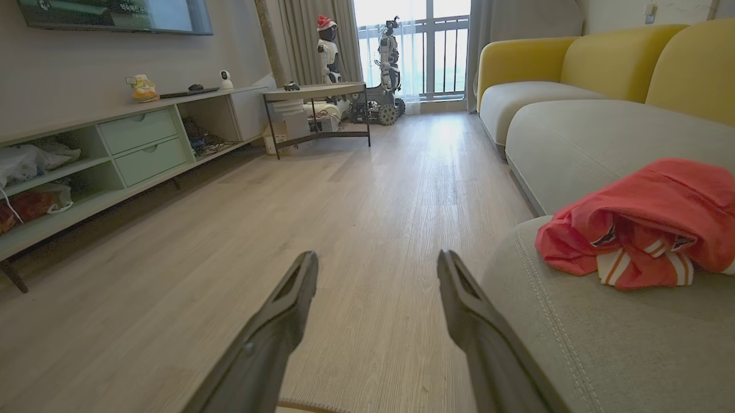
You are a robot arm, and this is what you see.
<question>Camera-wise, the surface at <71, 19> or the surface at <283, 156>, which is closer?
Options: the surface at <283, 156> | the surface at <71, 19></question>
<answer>the surface at <71, 19></answer>
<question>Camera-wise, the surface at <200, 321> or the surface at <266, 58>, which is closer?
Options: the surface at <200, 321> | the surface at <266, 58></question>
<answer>the surface at <200, 321></answer>
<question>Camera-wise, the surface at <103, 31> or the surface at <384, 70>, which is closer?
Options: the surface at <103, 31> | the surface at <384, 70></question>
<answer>the surface at <103, 31></answer>
